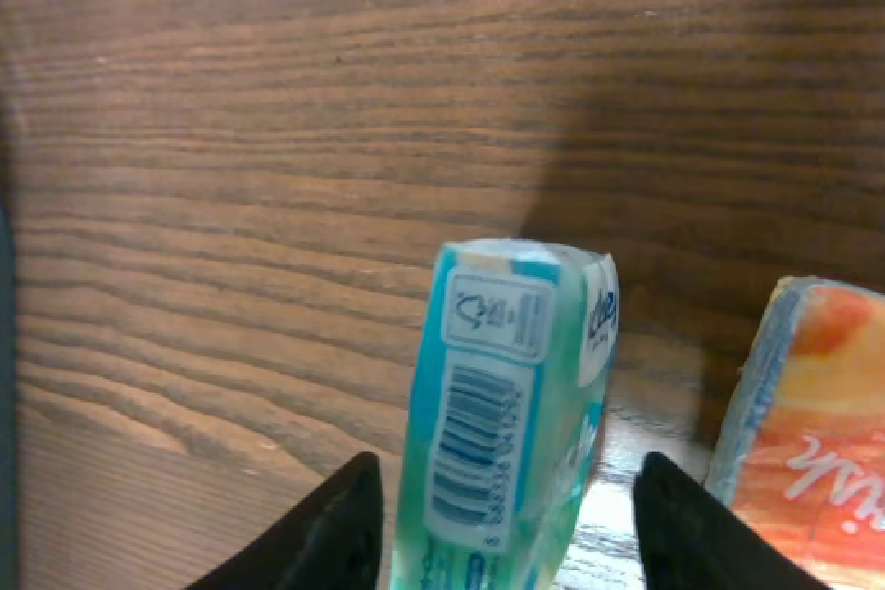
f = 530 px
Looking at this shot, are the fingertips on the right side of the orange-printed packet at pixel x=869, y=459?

Nope.

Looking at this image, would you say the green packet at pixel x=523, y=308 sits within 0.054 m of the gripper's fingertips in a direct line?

Yep.

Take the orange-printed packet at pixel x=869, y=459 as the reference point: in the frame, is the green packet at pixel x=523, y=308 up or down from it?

Up.

